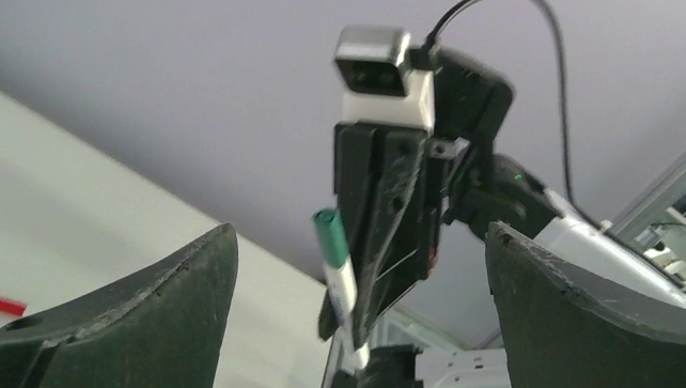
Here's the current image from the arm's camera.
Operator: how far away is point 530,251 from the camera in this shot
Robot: The camera is 4.5 in from point 530,251.
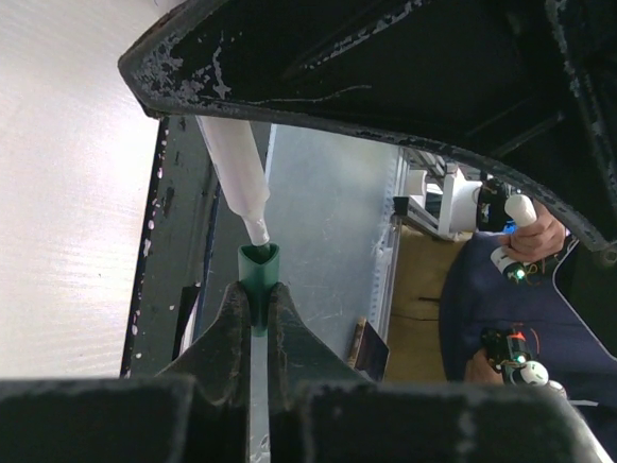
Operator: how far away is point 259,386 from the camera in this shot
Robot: The camera is 3.1 in from point 259,386.
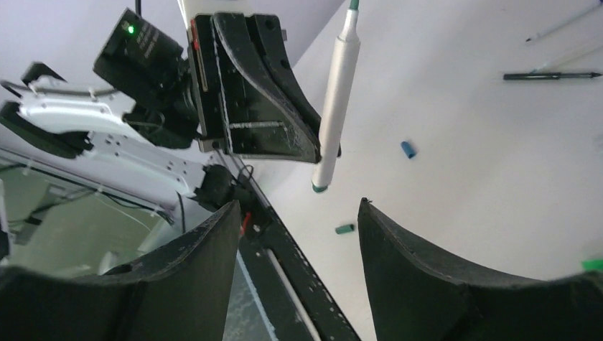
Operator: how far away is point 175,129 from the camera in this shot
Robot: The camera is 13.0 in from point 175,129.
